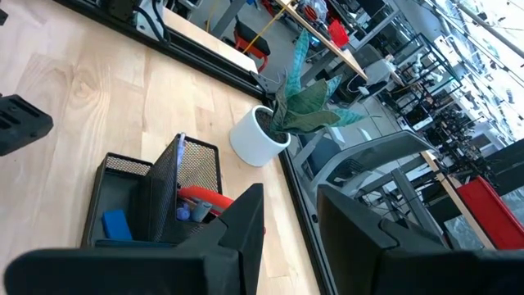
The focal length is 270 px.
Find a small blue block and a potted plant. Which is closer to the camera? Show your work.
Small blue block: at (117, 230), depth ~ 27.5 cm
Potted plant: at (300, 115), depth ~ 40.7 cm
Comparison: 27.5 < 40.7
Answer: small blue block
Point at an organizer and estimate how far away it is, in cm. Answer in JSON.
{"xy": [137, 184], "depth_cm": 32.3}
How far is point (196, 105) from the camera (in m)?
0.492
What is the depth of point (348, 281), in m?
0.075
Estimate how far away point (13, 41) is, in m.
0.319
